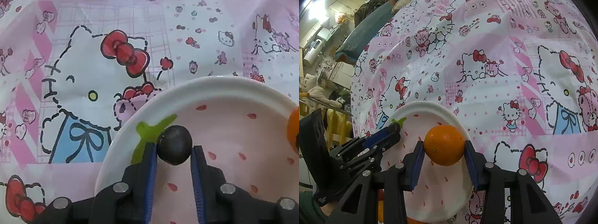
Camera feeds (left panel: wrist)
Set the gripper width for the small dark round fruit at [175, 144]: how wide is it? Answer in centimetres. approx. 2.4 centimeters
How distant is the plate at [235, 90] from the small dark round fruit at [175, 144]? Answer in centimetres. approx. 7.5 centimeters
